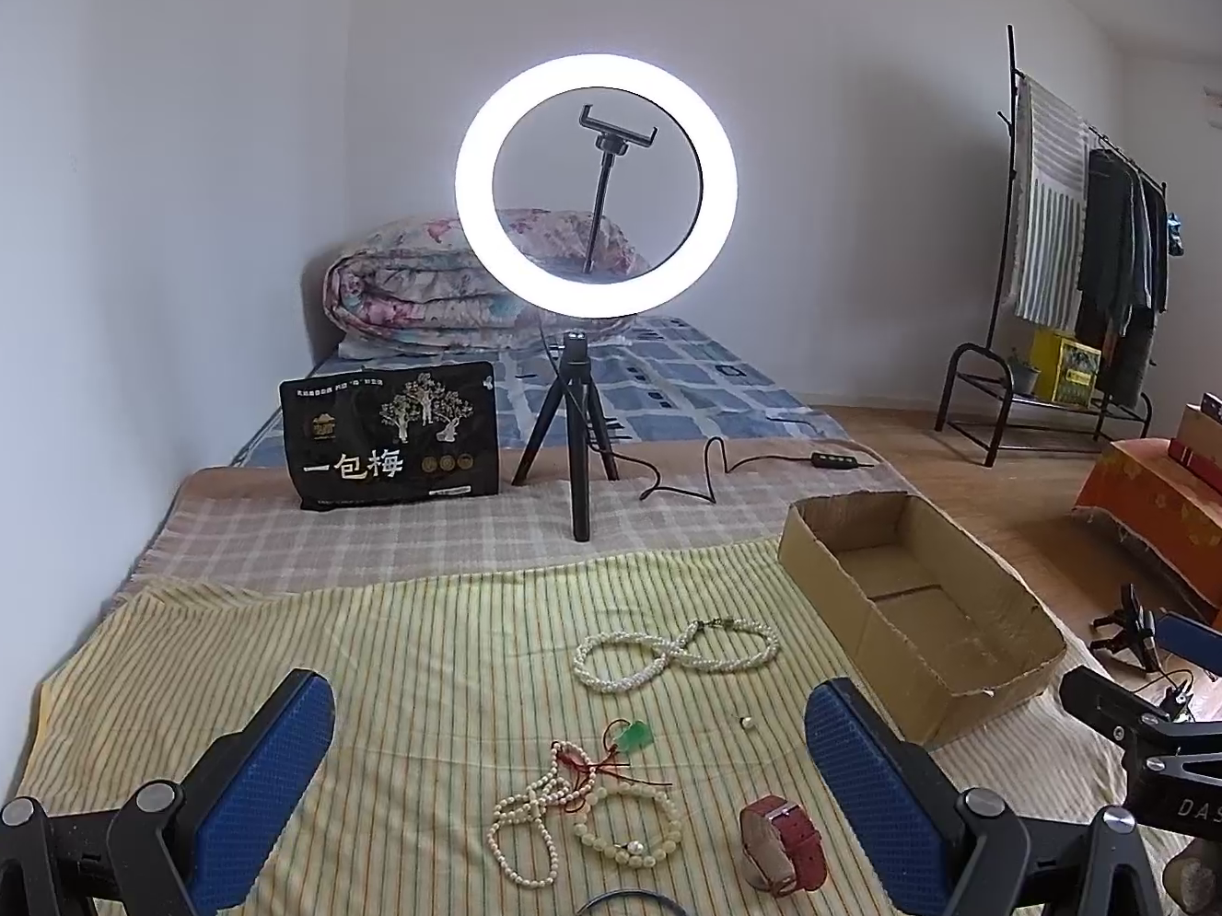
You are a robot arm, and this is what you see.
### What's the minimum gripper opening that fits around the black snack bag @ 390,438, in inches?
Somewhere near 5.7 inches.

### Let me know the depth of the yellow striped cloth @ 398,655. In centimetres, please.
Close to 40.9 centimetres.

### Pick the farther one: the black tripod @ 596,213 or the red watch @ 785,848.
It would be the black tripod.

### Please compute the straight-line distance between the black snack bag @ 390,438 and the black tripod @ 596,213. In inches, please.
About 12.3 inches, straight-line.

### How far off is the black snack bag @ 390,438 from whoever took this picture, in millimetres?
About 586 millimetres.

